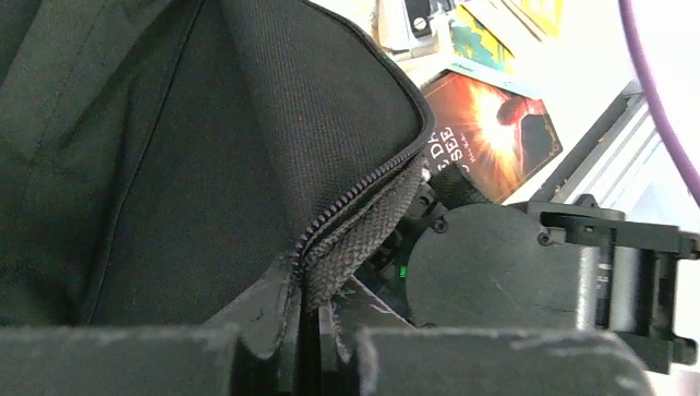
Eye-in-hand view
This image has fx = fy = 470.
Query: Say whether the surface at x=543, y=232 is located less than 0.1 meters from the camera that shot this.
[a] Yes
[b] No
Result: [b] No
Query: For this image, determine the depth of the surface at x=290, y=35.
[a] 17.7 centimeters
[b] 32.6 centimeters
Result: [a] 17.7 centimeters
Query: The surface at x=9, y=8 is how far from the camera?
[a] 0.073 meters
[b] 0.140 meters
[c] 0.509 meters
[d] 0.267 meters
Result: [d] 0.267 meters
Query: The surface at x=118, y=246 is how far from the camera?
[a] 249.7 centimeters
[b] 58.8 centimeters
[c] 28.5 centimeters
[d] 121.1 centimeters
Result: [c] 28.5 centimeters
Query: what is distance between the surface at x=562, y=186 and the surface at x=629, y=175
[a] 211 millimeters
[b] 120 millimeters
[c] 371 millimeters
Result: [b] 120 millimeters
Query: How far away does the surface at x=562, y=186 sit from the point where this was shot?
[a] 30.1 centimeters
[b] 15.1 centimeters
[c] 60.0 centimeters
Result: [c] 60.0 centimeters
